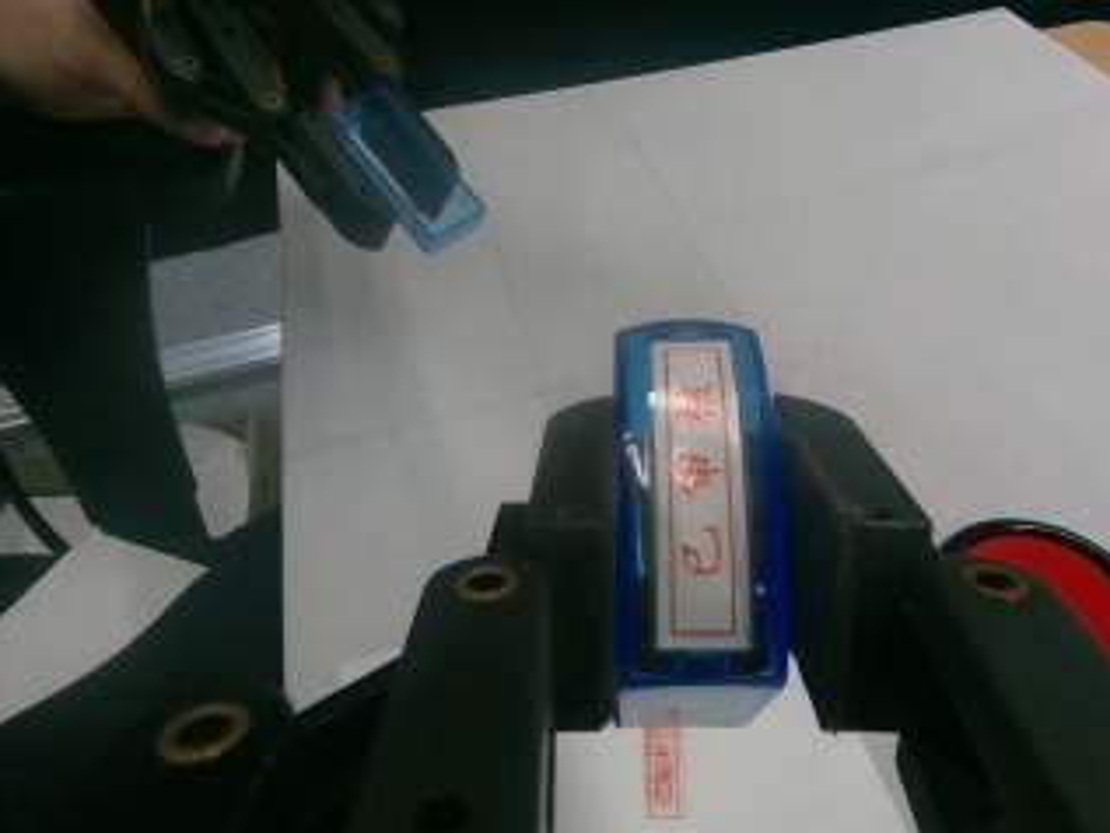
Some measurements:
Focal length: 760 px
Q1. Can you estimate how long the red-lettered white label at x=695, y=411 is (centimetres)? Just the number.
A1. 3.7

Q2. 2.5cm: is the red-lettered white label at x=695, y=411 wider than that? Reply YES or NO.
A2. NO

